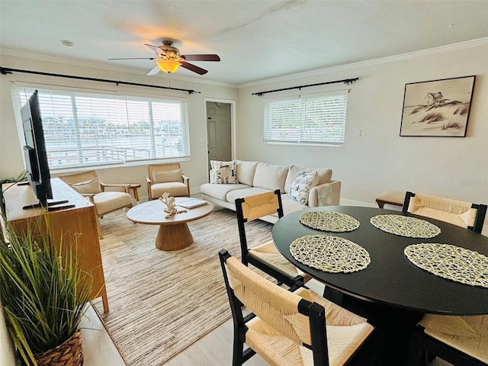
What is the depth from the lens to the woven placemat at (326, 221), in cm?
161.9
